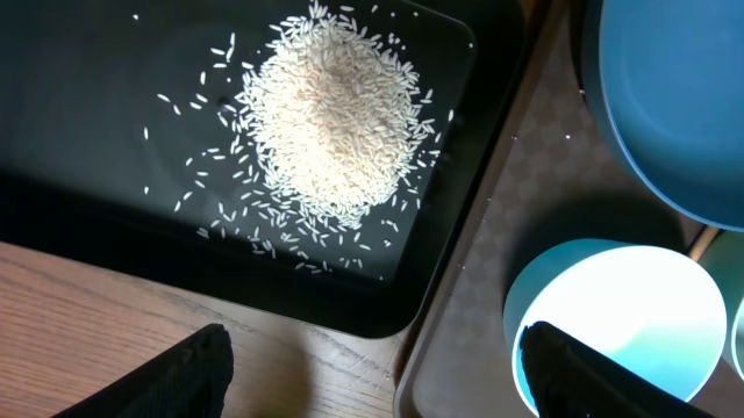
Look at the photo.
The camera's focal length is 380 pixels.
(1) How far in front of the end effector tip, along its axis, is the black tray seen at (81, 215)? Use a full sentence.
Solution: Projected onto the approach axis, the distance from the fingertips to the black tray seen at (81, 215) comes to 0.121m.
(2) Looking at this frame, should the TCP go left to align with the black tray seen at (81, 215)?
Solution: yes
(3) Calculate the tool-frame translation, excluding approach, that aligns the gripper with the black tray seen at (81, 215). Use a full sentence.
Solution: To line the gripper up with the black tray seen at (81, 215) in its own frame, it should move 0.168m left and 0.025m down.
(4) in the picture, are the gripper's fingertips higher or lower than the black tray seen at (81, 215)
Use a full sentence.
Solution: In the picture, the gripper's fingertips appear lower than the black tray seen at (81, 215).
